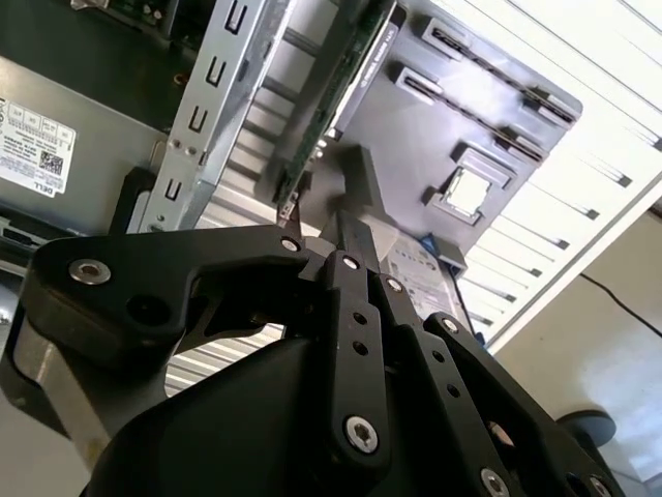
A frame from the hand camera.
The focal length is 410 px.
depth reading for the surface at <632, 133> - 35.5 cm
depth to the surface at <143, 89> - 22.1 cm
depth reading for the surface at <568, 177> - 37.5 cm
